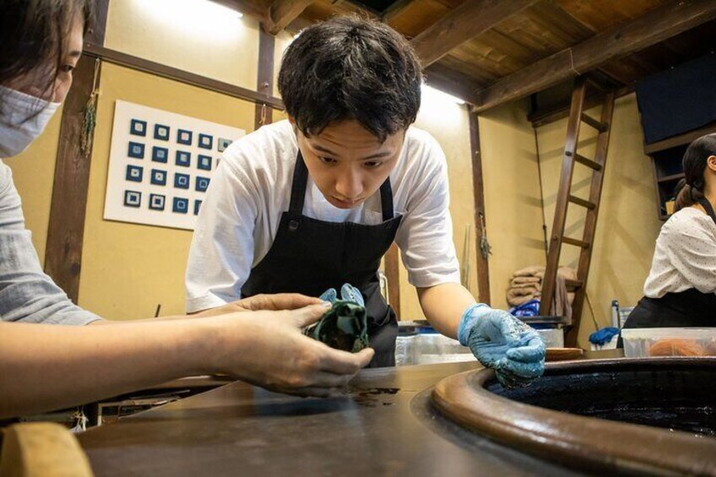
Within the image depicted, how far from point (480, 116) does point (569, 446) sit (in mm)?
5730

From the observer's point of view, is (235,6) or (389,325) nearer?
(389,325)

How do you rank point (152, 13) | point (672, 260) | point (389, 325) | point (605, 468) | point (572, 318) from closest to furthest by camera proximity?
1. point (605, 468)
2. point (389, 325)
3. point (672, 260)
4. point (152, 13)
5. point (572, 318)

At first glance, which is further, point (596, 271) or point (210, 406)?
point (596, 271)

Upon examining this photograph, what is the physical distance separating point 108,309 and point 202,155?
1.34 metres

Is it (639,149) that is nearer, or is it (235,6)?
(235,6)

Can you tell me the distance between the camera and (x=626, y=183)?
18.0ft

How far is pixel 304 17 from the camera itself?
14.8 ft

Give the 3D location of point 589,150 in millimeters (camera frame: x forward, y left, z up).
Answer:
(5797, -2753, 1043)

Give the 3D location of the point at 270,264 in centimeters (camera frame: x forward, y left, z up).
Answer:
(171, 31, -9)

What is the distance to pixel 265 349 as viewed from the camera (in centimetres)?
78

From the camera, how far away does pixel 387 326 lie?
1.97m

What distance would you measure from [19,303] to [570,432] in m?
1.37

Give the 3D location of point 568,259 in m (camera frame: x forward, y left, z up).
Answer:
(5.84, -2.52, -0.25)

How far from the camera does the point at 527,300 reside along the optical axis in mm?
5328

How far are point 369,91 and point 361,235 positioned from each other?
61 centimetres

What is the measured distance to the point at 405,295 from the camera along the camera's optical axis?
4.80 metres

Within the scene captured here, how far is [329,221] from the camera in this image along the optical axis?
1.68m

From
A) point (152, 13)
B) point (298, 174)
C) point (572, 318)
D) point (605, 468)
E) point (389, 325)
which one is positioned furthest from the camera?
point (572, 318)

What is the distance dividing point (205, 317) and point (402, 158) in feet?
3.47

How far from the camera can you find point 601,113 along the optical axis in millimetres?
5629

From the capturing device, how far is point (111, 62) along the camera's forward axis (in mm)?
3557

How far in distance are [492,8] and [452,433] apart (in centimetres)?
405
